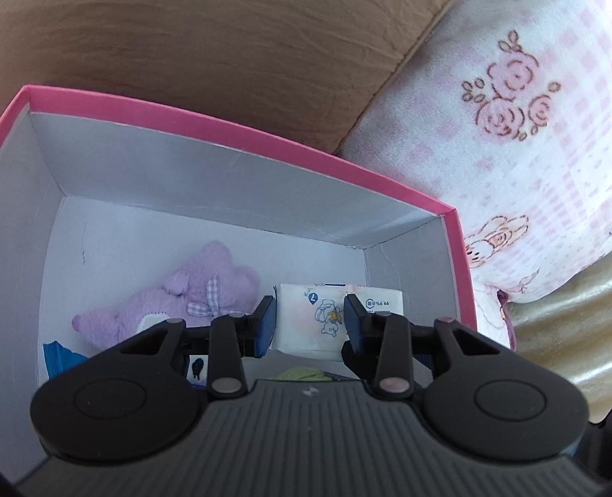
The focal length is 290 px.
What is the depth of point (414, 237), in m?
0.231
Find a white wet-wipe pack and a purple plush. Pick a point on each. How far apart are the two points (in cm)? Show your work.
White wet-wipe pack: at (311, 328), depth ≈ 13.9 cm
Purple plush: at (209, 287), depth ≈ 15.6 cm
Offset in the image plane ≈ 6.1 cm
Depth offset = 15.6 − 13.9 = 1.7 cm
Straight-line distance = √(offset in the image plane² + depth offset²) = √(6.1² + 1.7²) = 6.3 cm
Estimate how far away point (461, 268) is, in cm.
18.9
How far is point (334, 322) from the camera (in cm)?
14.1
